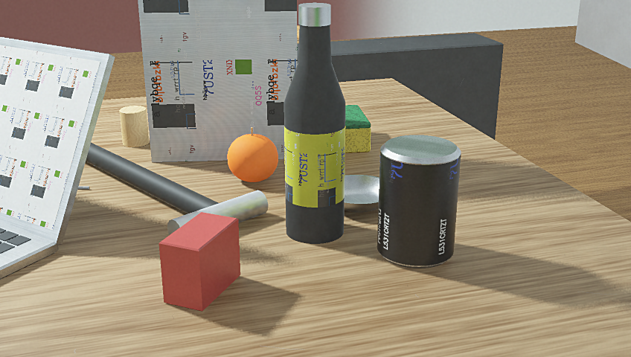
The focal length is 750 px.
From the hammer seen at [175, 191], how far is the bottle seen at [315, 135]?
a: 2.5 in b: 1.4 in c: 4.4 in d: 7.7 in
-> d: 7.7 in
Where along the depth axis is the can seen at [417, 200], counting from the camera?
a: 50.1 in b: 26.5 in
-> b: 26.5 in
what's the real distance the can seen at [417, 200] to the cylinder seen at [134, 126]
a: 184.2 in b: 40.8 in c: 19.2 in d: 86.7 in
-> c: 19.2 in
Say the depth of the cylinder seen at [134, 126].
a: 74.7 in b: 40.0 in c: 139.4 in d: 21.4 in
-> b: 40.0 in
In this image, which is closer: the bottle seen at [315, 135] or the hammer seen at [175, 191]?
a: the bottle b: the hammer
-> a: the bottle
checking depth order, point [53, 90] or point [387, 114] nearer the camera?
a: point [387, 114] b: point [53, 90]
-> b: point [53, 90]
